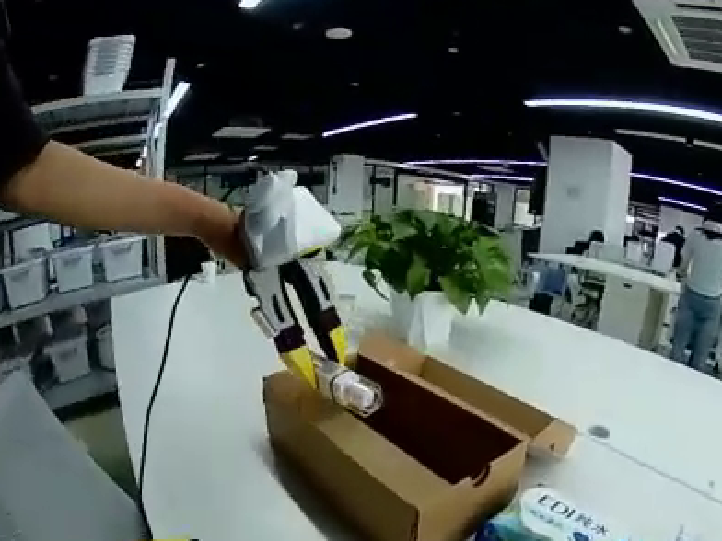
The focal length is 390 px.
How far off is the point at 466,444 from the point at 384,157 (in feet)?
21.400

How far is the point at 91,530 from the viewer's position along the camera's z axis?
0.209 meters

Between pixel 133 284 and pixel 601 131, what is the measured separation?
18.998 ft

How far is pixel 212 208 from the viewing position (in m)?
0.356

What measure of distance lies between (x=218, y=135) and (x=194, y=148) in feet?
2.290

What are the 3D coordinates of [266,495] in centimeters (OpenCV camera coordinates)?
(-11.2, 24.2, 36.9)

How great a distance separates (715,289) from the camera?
5.996ft

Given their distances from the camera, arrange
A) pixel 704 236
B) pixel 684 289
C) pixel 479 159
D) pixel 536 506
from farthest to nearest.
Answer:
1. pixel 479 159
2. pixel 684 289
3. pixel 704 236
4. pixel 536 506

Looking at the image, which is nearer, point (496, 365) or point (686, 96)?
point (496, 365)

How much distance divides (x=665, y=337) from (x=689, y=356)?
919mm

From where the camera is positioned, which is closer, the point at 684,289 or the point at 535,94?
the point at 684,289

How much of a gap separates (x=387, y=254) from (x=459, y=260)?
5.92 inches

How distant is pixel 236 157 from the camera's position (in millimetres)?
6678

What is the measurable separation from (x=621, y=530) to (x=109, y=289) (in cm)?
240.5

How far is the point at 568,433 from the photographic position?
1.286 ft

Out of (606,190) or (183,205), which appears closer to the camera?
(183,205)

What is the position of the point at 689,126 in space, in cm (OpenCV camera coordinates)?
(392.5, -219.9, 338.9)

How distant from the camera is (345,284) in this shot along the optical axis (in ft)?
4.922

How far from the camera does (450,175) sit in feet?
20.183

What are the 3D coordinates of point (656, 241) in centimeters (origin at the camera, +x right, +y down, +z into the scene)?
(407.4, -67.6, 435.7)

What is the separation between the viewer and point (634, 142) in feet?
14.957

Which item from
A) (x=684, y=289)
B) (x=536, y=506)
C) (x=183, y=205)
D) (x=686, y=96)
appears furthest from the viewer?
(x=686, y=96)

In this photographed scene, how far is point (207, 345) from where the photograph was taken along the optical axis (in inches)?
33.26
